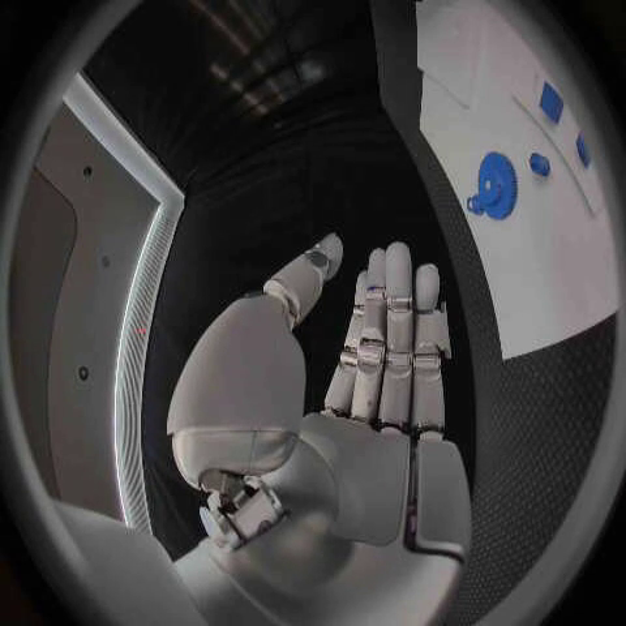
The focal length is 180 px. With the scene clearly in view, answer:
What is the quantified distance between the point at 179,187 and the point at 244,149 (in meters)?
0.934

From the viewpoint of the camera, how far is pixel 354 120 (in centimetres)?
88.7

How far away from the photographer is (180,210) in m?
1.399

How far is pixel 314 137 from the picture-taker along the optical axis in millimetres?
949

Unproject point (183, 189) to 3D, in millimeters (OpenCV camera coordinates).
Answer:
(-1435, -1071, 1423)

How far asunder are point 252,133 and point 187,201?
0.866 metres

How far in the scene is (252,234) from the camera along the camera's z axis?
90.1 centimetres

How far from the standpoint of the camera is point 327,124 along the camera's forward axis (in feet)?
3.112

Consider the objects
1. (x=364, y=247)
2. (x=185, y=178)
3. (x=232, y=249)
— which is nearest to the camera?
(x=364, y=247)

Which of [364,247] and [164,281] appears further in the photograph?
[164,281]

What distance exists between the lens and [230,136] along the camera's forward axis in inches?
42.74

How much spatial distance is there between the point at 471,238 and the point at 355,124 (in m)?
1.105

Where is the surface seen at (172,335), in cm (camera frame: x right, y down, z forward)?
(-97.0, 12.1, 97.0)

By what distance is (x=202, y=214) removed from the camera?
1167 millimetres

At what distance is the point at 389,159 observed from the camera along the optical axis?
0.734 meters

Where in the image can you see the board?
(521, 196)

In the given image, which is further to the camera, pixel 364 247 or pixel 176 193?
pixel 176 193

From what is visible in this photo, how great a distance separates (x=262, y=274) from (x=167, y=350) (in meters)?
0.861
